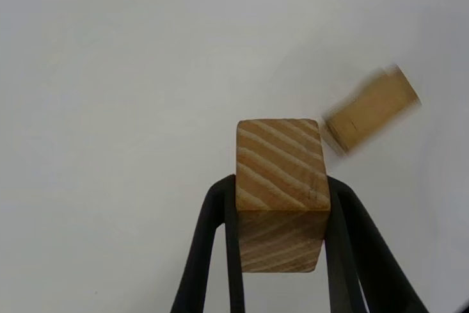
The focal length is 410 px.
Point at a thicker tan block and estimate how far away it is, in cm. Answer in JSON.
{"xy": [281, 184], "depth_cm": 11.3}
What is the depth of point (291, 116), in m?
0.322
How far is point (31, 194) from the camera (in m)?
0.321
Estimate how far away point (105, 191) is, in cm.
32.3
